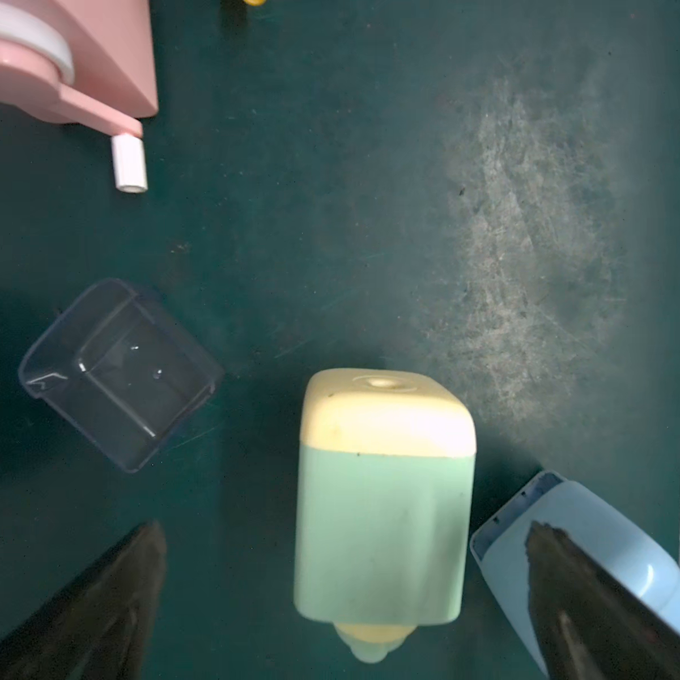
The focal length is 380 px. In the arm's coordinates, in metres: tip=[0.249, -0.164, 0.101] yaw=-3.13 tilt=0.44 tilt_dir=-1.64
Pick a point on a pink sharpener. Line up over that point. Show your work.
Pink sharpener: pixel (56, 58)
Where the gripper would land: (350, 521)
Offset right in the image ~ -0.091 m
Offset up in the image ~ 0.129 m
Image right, in the arm's axes = (cos(yaw), sin(yaw)) = (cos(-3.13), sin(-3.13)) = (-1.000, -0.012)
Image up, in the arm's axes = (-sin(yaw), cos(yaw)) = (0.012, -1.000)
Move = offset right * image right + offset up * image up = -0.091 * (-1.000, -0.012) + 0.129 * (0.012, -1.000) = (0.093, -0.128) m
New position = tip + move = (0.249, -0.164) + (0.093, -0.128) = (0.342, -0.292) m
Distance to move = sqrt(0.093**2 + (-0.128)**2) = 0.158 m
Already lined up (within 0.02 m)? 0.158 >= 0.02, so no
